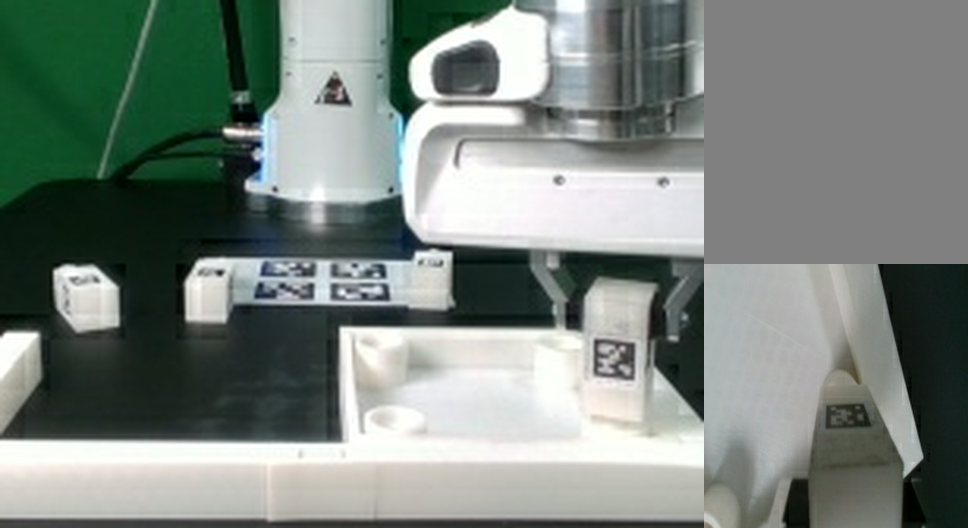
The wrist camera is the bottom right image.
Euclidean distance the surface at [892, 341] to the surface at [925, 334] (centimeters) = 4.6
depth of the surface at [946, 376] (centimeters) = 16.2
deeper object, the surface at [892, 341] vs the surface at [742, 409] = surface at [742, 409]
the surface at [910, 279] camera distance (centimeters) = 15.2
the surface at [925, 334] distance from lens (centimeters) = 15.7
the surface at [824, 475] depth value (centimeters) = 6.1
